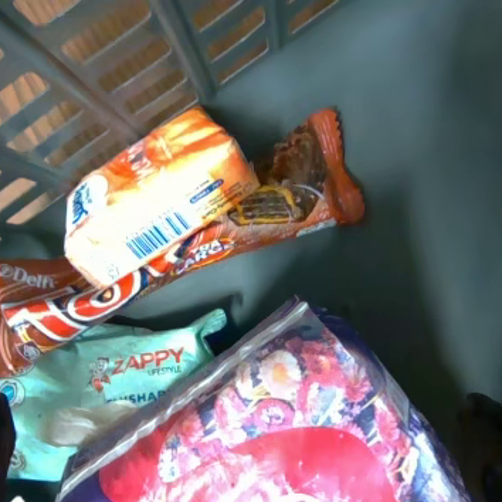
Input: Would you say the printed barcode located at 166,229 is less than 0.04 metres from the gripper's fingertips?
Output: Nope
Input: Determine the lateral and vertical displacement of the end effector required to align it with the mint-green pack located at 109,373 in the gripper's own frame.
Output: Left by 0.052 metres / down by 0.061 metres
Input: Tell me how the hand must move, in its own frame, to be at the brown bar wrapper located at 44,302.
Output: Left by 0.073 metres / down by 0.025 metres / forward by 0.085 metres
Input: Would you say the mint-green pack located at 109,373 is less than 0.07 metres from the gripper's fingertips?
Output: Nope
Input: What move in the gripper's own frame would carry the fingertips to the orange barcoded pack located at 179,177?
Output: Left by 0.018 metres / up by 0.023 metres / forward by 0.095 metres
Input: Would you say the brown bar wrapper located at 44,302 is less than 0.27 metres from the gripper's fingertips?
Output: Yep
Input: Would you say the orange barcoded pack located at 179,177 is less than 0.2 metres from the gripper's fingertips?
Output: Yep
